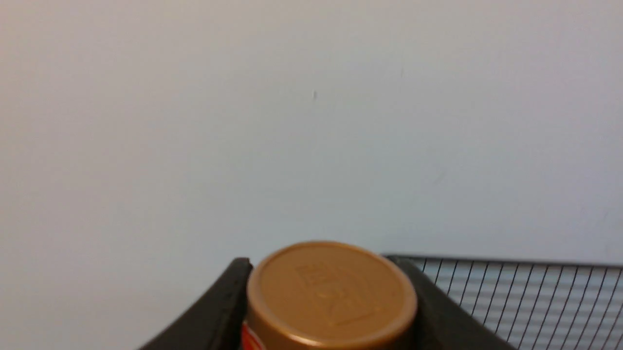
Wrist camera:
Question: For this image, is the camera closer to the surface at (256, 50) or not, when compared with the surface at (96, 286)? Yes or no?
Answer: yes

Question: How far from the camera would you say the surface at (485, 57) is? Measure in millimetres. Answer in a sentence.
Answer: The depth of the surface at (485, 57) is 296 millimeters.

Question: From the camera, how far is the surface at (144, 315)? Measure in millimetres. Answer in a sentence.
Answer: The scene depth at the surface at (144, 315) is 361 millimeters.

Question: Depth estimate for the surface at (413, 158), please. Measure in millimetres. Answer in a sentence.
Answer: Measured from the camera, the surface at (413, 158) is 322 millimeters away.

